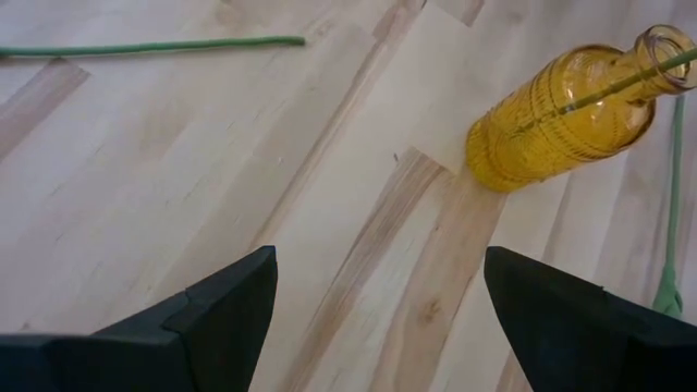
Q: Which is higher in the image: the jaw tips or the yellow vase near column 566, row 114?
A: The yellow vase near column 566, row 114.
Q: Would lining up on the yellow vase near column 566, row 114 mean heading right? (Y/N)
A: Y.
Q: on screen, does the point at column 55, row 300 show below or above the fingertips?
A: Below.
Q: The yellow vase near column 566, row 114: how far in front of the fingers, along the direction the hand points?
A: 92 mm.
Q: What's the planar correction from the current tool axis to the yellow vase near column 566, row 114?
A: Right 103 mm, then up 34 mm.
